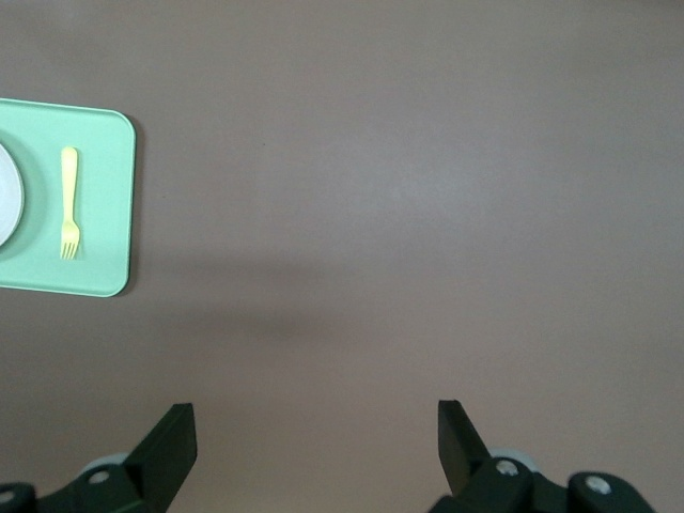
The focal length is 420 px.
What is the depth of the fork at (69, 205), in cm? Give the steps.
Real span ≈ 16.0 cm
Edges: (69, 259), (71, 147)
Apparent span = sqrt((71 - 69)^2 + (259 - 147)^2) = 112 px
Distance = focal length * real span / apparent span = 420 * 16.0 / 112 = 60.0 cm
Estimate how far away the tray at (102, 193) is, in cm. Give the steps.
Real span ≈ 26.8 cm
Edges: (59, 293), (69, 106)
Apparent span = sqrt((69 - 59)^2 + (293 - 106)^2) = 187 px
Distance = focal length * real span / apparent span = 420 * 26.8 / 187 = 60.2 cm
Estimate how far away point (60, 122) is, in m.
0.579
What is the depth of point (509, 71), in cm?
57.3
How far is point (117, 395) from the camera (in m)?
0.621
